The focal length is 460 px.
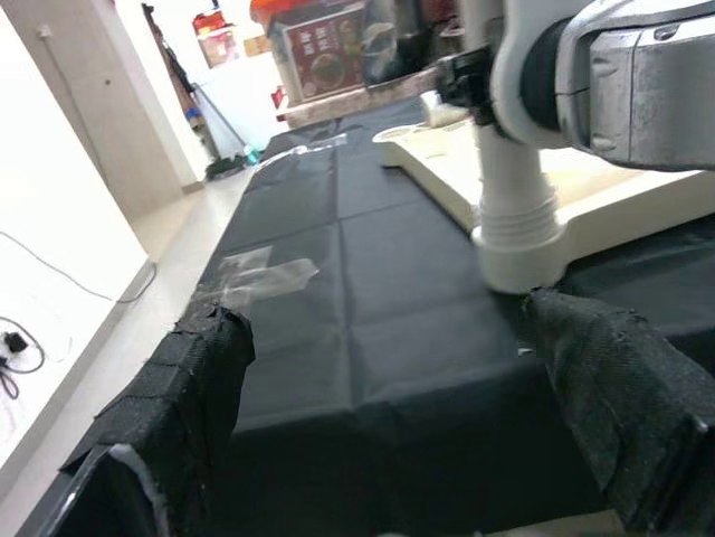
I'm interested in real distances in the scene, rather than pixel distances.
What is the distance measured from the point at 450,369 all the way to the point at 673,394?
0.641ft

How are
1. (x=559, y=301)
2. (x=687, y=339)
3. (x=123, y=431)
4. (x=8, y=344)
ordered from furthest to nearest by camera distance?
(x=8, y=344), (x=687, y=339), (x=559, y=301), (x=123, y=431)

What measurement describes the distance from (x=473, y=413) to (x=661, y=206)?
19.0cm

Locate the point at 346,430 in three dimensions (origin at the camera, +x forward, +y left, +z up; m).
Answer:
(0.248, 0.007, -0.090)

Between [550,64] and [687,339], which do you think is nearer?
[550,64]

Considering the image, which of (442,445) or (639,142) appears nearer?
(639,142)

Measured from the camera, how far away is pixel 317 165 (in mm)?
690

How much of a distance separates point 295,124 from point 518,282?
1094 mm

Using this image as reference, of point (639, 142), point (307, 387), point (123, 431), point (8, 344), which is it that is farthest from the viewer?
point (8, 344)

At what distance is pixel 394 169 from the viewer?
1.908ft

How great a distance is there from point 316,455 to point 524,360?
0.417 feet

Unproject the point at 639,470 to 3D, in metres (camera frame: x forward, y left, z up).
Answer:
(0.067, -0.042, -0.031)

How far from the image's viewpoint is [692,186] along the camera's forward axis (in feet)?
0.957

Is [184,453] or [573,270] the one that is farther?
[573,270]

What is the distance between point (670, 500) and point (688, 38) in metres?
0.126

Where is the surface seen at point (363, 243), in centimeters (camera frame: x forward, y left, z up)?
(42.2, -0.3, 2.2)

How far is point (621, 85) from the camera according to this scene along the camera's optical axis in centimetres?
14.5

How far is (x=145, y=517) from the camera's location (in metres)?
0.062

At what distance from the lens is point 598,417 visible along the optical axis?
0.254 feet

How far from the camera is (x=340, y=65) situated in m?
1.255

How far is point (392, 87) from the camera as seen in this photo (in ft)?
4.142

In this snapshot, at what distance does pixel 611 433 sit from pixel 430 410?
18.1cm

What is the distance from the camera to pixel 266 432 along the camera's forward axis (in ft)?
0.836
